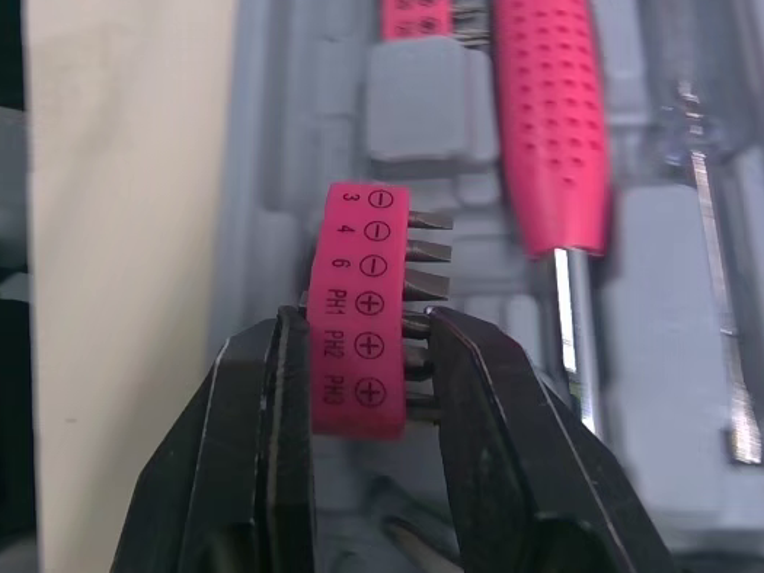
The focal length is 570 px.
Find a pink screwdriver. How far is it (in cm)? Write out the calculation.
Pixel: (552, 117)
Opposite edges: (507, 179), (607, 170)
Size in pixels = √((607 − 507)² + (179 − 170)²) = 100 px
Physical size ≈ 1.8 cm
Distance from the camera = focal length × physical size ÷ size in pixels = 570 × 1.8 ÷ 100 = 10.3 cm
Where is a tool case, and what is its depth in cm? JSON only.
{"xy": [313, 121], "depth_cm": 13.0}
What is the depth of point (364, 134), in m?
0.13
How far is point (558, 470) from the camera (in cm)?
6.0
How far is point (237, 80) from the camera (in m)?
0.13
